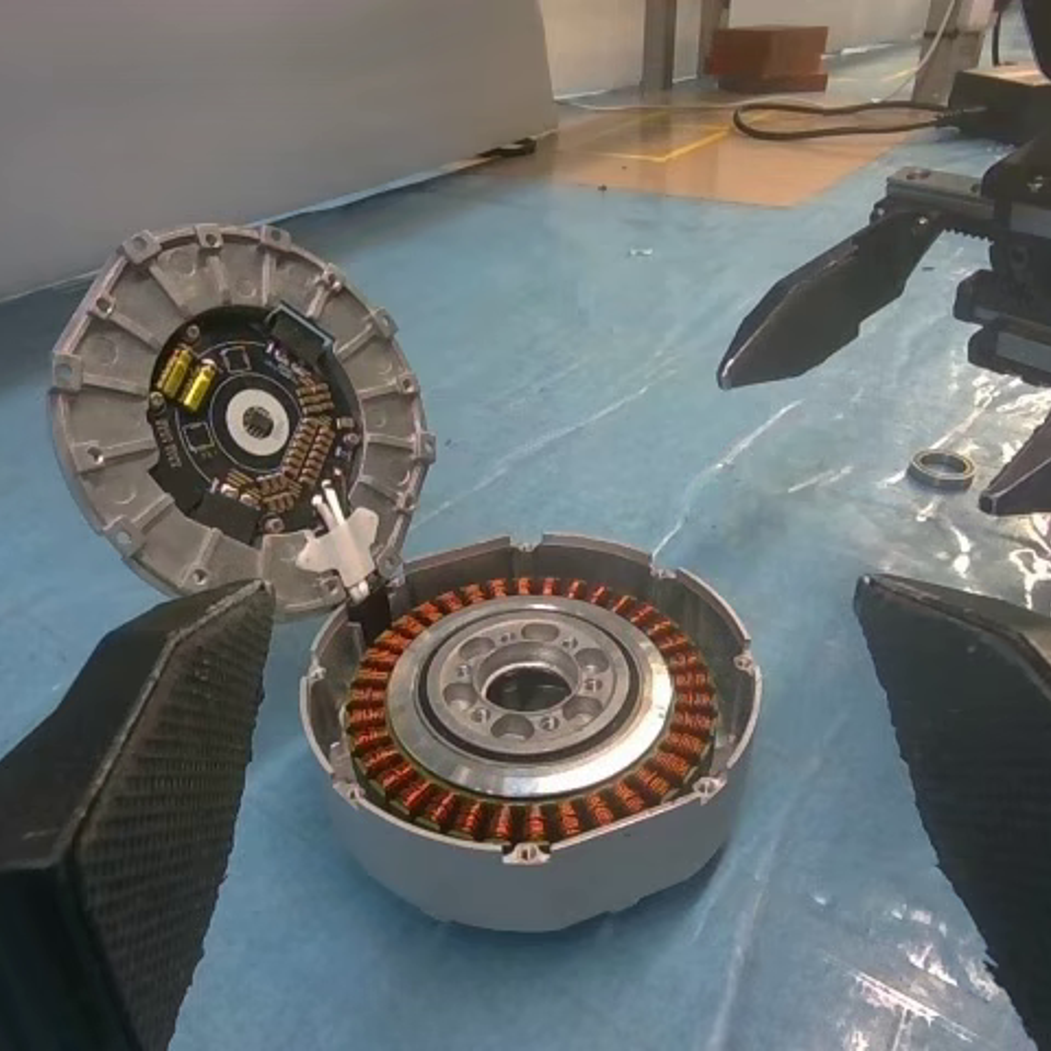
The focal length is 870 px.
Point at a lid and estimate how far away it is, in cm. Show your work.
Pixel: (233, 382)
Endpoints: (53, 375), (434, 455)
Apparent size = √((434 - 53)² + (455 - 375)²) = 389 px
Real size ≈ 8.7 cm
Depth = focal length · real size / apparent size = 870 · 8.7 / 389 = 19.5 cm
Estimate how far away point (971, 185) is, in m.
0.21
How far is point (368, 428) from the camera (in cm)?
20.8
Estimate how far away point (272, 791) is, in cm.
19.1
